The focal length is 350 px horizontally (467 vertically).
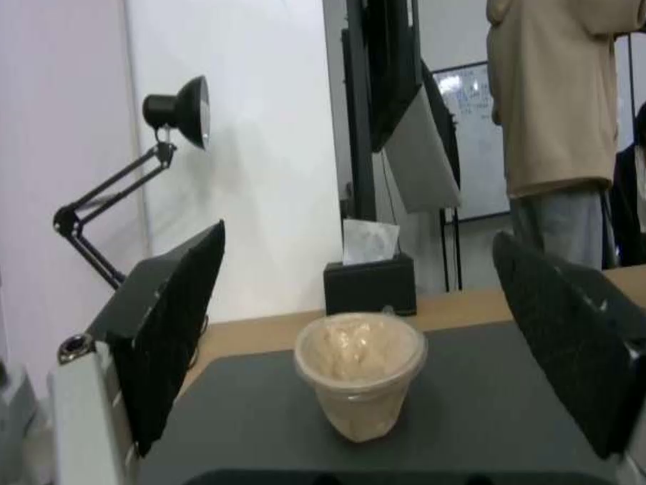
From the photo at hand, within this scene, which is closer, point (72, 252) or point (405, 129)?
point (72, 252)

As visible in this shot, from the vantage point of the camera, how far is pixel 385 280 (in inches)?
29.77

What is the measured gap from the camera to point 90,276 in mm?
952

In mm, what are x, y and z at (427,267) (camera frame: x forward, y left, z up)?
(3047, -923, -168)

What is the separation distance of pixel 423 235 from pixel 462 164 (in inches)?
21.79

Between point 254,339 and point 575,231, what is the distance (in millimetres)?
1162

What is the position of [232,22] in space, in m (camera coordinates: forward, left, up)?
(0.927, 0.240, 0.440)

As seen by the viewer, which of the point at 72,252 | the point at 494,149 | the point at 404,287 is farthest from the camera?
the point at 494,149

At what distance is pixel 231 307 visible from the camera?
0.958 meters

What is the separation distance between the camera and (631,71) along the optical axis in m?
2.621

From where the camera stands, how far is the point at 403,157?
209.5 cm

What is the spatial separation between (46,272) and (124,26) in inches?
21.48

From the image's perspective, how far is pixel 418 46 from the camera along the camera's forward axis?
0.869 metres

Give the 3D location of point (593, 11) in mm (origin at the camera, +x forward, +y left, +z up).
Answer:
(1074, -860, 552)

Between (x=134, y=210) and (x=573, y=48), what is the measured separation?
4.702 feet

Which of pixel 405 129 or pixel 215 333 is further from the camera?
pixel 405 129

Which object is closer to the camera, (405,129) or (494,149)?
(405,129)

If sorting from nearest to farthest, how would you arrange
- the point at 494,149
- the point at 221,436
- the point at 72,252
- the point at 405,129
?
the point at 221,436 < the point at 72,252 < the point at 405,129 < the point at 494,149

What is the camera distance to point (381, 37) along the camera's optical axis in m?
0.975

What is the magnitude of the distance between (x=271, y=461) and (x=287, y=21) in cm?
82.3

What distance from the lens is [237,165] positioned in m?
0.945

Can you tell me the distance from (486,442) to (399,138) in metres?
1.845

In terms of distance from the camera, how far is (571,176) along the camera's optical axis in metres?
1.165
